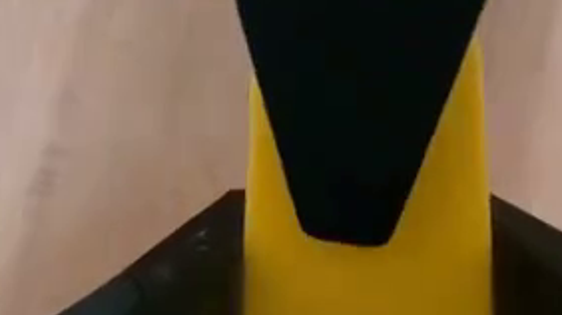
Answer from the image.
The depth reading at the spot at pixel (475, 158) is 0.087 metres.
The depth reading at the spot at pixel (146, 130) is 0.141 metres.
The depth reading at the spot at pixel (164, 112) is 0.143 metres.
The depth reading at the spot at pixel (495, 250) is 0.088 metres.
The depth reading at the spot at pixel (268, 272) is 0.085 metres.
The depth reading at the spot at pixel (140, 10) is 0.143 metres.
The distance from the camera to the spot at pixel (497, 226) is 0.090 metres.
